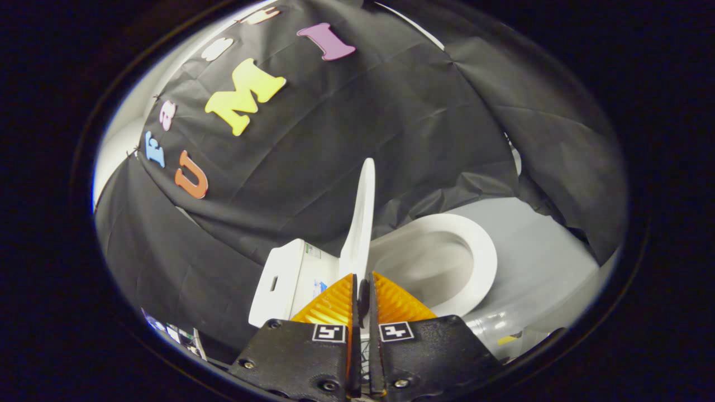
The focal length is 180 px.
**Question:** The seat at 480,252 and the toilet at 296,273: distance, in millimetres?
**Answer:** 493 mm

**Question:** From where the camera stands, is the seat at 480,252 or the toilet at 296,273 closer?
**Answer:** the seat

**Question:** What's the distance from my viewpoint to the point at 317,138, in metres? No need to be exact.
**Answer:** 0.81 m

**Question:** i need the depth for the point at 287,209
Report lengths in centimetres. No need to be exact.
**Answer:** 109 cm

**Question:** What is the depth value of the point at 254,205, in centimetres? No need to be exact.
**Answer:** 103 cm

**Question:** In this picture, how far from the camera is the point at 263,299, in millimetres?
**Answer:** 404 mm

